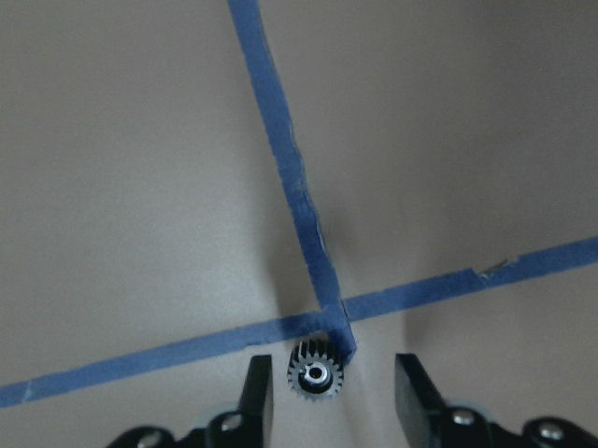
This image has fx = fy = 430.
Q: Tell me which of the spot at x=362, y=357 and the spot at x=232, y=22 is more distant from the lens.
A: spot at x=362, y=357
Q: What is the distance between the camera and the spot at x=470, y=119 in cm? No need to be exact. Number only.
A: 15
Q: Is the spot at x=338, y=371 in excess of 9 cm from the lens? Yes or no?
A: Yes.
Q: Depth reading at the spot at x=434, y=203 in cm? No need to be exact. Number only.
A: 16
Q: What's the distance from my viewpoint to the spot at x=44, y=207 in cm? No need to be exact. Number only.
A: 17
